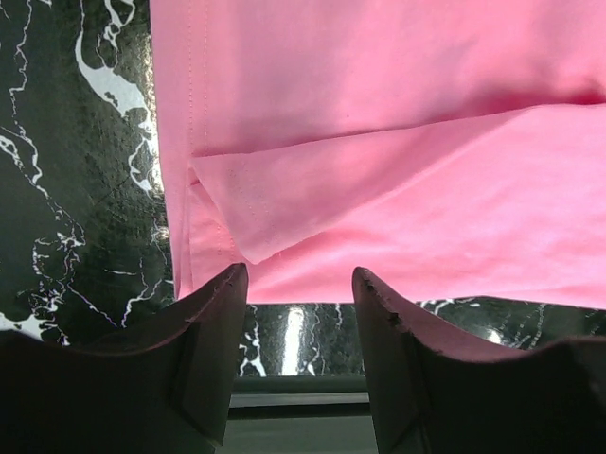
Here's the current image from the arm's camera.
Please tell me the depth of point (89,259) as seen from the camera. 7.6 inches
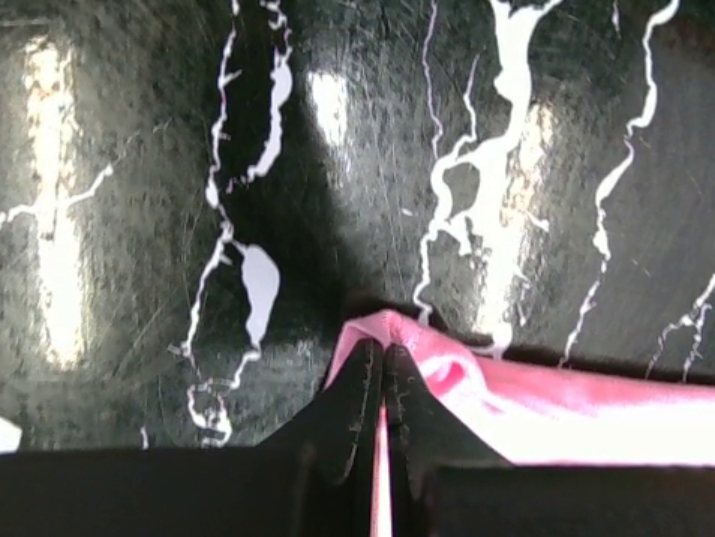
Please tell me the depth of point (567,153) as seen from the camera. 5.6 inches
